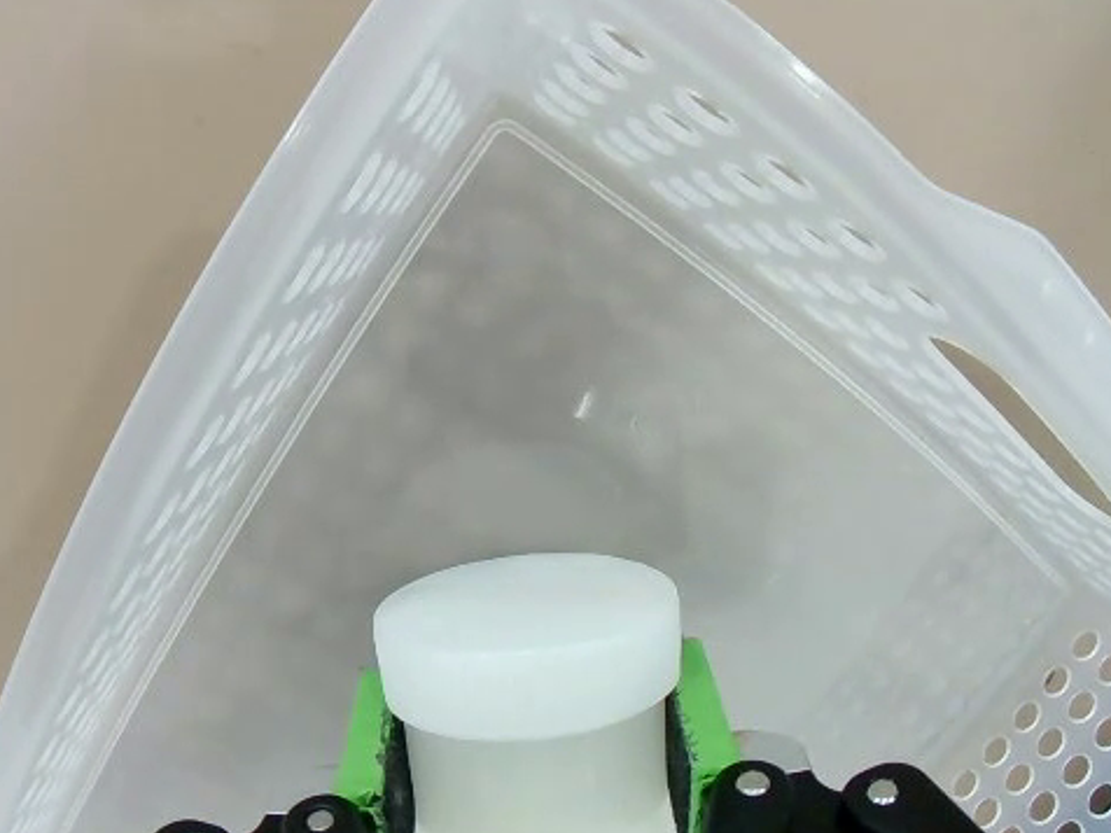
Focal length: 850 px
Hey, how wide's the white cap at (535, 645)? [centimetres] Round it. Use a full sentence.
The white cap at (535, 645) is roughly 5 centimetres across.
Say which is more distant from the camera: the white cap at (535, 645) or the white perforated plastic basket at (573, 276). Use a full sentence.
Between the white cap at (535, 645) and the white perforated plastic basket at (573, 276), the object deeper in the scene is the white perforated plastic basket.
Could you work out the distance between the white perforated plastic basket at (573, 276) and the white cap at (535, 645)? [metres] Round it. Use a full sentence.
distance from the white perforated plastic basket at (573, 276) to the white cap at (535, 645) is roughly 0.07 metres
